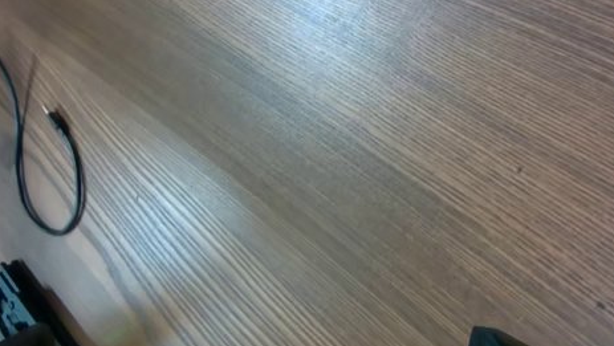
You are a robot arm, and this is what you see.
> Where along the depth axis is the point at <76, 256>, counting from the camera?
43.4 cm.
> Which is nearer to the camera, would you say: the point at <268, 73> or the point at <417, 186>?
The point at <417, 186>.
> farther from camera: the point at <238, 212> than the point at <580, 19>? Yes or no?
Yes.
